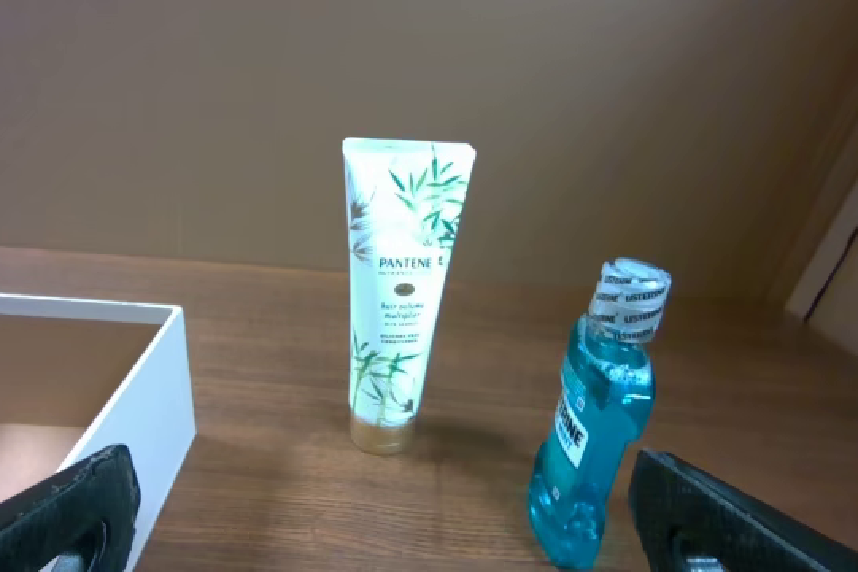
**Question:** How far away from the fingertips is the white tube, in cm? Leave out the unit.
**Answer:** 21.7

